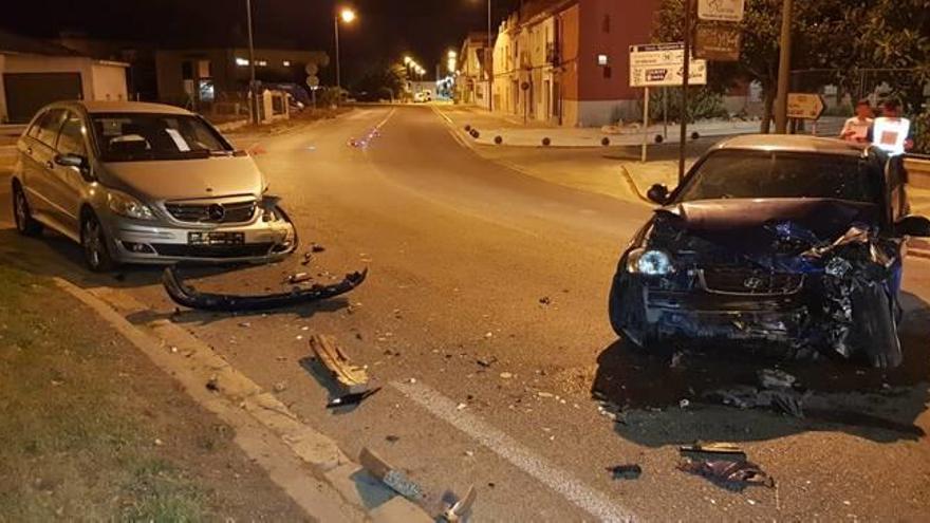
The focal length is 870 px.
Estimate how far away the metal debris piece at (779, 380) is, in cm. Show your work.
Edge pixels: (756, 378), (797, 379)
Real span ≈ 26.5 cm
Span in pixels = √((797 - 756)² + (379 - 378)²) = 41 px
Distance from the camera = focal length · real span / span in pixels = 870 · 26.5 / 41 = 562.3 cm
